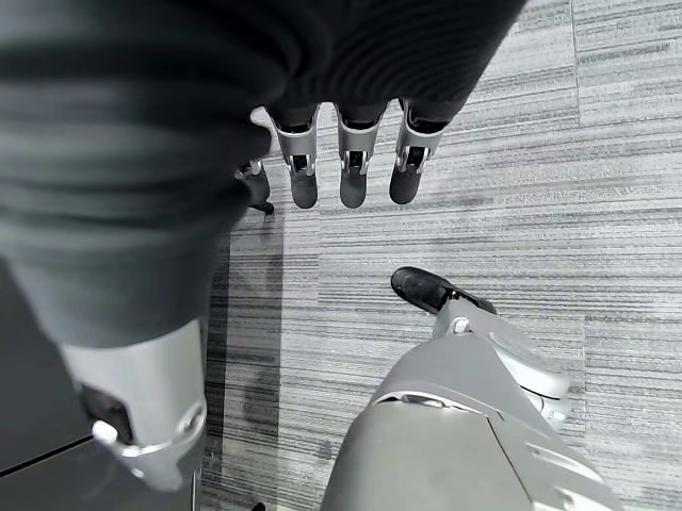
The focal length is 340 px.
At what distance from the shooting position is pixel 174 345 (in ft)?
0.22

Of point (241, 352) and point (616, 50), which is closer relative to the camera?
point (616, 50)

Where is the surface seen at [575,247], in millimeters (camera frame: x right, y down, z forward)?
(397, -40, 532)

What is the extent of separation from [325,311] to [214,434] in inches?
15.25

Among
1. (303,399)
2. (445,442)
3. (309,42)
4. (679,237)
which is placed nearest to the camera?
(309,42)

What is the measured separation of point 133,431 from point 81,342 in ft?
0.08

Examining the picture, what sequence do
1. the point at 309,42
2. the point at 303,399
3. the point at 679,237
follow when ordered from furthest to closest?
the point at 303,399 → the point at 679,237 → the point at 309,42

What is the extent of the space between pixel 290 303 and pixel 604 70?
0.68 meters

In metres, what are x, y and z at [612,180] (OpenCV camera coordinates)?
(0.445, -0.143, 0.520)

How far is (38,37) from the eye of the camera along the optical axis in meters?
0.04

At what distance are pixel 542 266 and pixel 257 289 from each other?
0.54 metres

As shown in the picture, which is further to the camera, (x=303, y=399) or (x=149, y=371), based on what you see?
(x=303, y=399)

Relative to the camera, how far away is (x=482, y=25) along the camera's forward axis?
6.9cm

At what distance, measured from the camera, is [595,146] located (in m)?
0.53

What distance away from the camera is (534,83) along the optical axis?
0.57 metres

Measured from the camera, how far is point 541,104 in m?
0.56

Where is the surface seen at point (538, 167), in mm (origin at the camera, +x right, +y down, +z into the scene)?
(354, -174, 557)

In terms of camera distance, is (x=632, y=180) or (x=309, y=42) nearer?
(x=309, y=42)

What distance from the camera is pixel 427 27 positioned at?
68 mm

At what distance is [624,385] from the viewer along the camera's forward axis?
50.3cm

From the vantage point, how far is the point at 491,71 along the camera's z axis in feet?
1.94

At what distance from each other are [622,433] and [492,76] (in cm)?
61.5

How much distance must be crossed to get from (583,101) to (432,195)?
10.55 inches
